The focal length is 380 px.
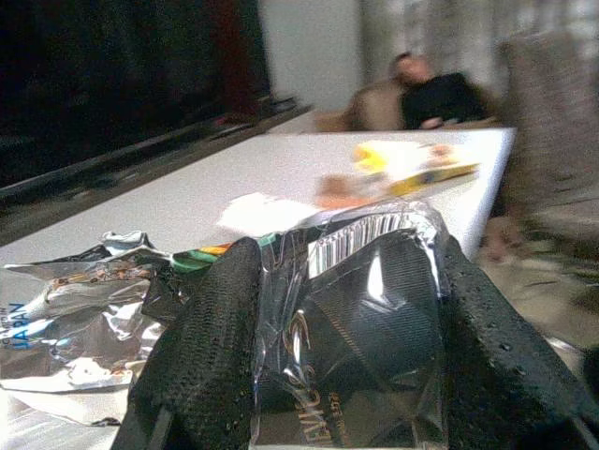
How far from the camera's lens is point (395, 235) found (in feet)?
0.286

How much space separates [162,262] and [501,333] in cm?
9.0

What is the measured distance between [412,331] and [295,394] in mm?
28

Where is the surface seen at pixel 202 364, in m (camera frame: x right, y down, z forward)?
(-0.016, 0.022, 0.060)

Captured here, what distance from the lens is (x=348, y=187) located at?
57.1cm

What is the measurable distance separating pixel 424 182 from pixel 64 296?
1.871ft

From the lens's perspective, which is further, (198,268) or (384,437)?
(198,268)

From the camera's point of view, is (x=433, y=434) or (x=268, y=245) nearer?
(x=433, y=434)

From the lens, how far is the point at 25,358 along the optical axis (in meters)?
0.102

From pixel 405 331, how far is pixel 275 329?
0.028 meters

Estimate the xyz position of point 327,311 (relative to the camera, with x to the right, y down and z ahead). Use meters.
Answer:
(0.005, 0.019, 0.083)

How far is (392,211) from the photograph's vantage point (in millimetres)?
93

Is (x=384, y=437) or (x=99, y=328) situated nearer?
(x=384, y=437)

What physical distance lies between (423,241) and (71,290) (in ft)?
0.317

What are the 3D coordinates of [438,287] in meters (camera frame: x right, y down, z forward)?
(0.028, 0.013, 0.078)

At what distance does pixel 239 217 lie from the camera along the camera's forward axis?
19.51 inches

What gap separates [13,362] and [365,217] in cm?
10.1

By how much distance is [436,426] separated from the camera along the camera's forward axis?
0.252 ft

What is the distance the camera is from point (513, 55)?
992mm

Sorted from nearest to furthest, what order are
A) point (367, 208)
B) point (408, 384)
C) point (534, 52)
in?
1. point (408, 384)
2. point (367, 208)
3. point (534, 52)

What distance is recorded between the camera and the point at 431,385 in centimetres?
7.6

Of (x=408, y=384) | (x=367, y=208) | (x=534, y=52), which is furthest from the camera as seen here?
(x=534, y=52)

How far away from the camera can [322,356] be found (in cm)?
7.9
